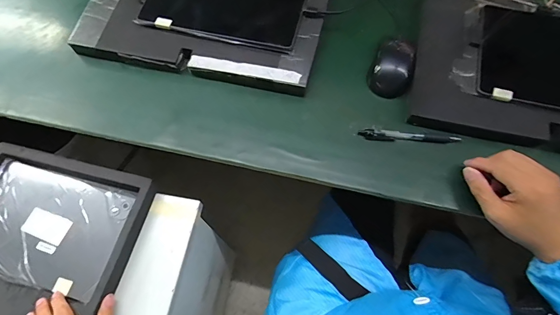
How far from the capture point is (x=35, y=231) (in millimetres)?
528

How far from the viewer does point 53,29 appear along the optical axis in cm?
55.5

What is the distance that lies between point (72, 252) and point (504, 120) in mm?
669

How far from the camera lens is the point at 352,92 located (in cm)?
51.3

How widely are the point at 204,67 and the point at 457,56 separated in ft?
1.257

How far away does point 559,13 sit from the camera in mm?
509

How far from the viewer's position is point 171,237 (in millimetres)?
556

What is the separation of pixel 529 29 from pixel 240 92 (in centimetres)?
45.8

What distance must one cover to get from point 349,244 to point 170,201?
319mm

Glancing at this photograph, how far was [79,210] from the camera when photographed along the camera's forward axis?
0.546 meters

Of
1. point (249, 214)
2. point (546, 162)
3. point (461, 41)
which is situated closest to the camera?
point (546, 162)

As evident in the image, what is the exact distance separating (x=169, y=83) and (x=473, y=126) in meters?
0.447

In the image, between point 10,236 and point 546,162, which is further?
point 10,236

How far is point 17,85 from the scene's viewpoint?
524mm

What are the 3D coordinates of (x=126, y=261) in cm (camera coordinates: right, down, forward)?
(-24.3, 16.5, 52.5)

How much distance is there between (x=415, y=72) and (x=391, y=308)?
1.110 ft

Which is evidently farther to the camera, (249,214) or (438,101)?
(249,214)

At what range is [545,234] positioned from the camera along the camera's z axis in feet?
1.265

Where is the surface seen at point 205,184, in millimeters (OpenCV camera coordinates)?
(-240, 87, 1069)

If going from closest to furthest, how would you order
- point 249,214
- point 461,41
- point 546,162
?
point 546,162
point 461,41
point 249,214

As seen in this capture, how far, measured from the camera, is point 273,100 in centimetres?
50.0

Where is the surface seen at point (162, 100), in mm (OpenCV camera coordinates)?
(-179, -87, 505)

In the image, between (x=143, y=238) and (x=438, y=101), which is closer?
(x=438, y=101)
